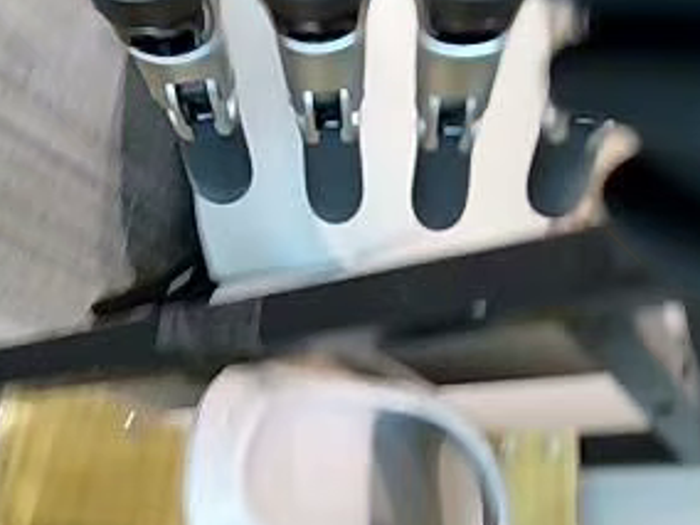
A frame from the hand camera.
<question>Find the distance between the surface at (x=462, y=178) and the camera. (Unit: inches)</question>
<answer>7.3 in</answer>
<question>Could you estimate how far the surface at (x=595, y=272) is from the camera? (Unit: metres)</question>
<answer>0.264 m</answer>
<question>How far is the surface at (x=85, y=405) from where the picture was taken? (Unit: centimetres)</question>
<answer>50.7 cm</answer>
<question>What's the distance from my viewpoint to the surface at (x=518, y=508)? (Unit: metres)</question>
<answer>0.496 m</answer>
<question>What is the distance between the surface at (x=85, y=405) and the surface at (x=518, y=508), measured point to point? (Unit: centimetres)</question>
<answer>28.6 cm</answer>
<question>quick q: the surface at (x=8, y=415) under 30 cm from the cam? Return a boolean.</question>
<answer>False</answer>
